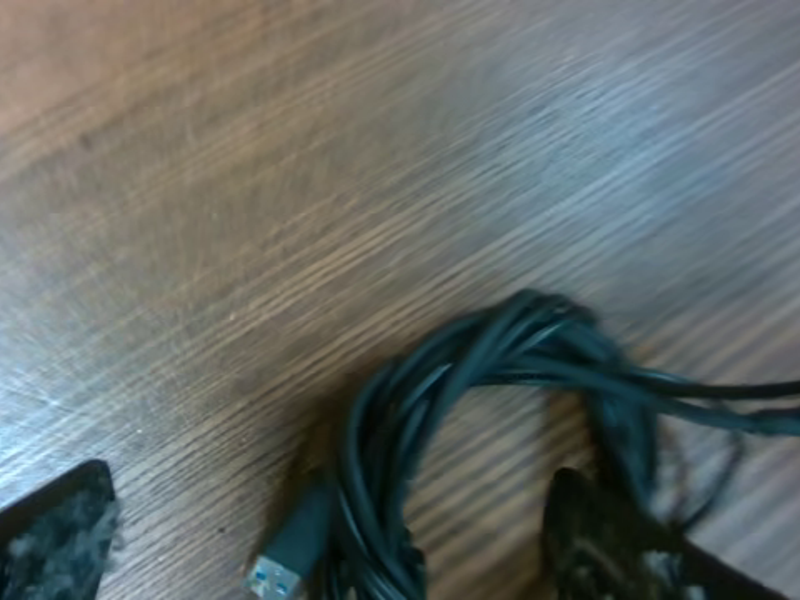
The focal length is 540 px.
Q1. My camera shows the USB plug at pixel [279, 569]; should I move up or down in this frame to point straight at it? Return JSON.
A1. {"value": "down"}

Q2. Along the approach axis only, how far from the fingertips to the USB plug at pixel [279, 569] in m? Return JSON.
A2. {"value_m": 0.020}

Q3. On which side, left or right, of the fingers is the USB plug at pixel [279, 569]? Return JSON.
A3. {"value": "left"}

